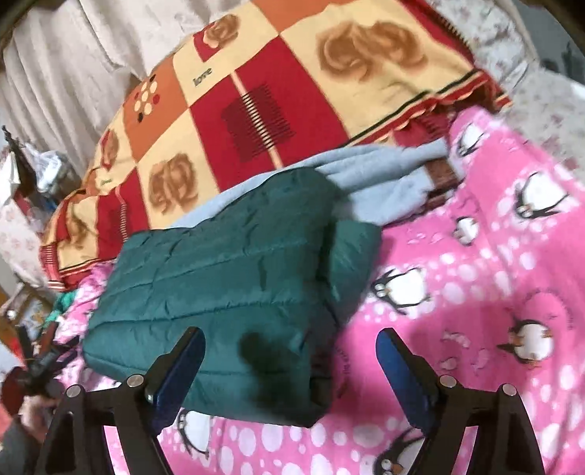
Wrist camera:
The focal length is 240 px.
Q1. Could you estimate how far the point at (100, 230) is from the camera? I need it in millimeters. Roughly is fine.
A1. Its depth is about 630 mm.

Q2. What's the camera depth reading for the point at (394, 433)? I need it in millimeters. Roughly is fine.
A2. Its depth is about 97 mm.

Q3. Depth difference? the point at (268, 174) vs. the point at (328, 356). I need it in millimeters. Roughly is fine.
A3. 261 mm more distance.

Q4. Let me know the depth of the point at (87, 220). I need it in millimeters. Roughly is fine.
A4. Approximately 625 mm.

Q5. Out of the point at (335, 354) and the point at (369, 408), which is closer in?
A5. The point at (369, 408), it seems.

